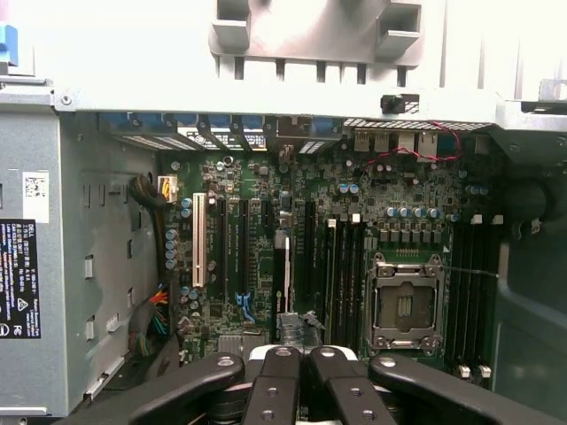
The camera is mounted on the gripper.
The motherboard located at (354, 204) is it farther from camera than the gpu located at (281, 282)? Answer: yes
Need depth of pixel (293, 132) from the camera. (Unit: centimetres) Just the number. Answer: 21.2
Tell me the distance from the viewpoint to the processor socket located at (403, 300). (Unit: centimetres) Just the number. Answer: 33.7
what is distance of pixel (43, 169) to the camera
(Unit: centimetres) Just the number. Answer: 17.8
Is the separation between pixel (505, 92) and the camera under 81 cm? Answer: yes
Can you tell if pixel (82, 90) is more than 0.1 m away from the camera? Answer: yes
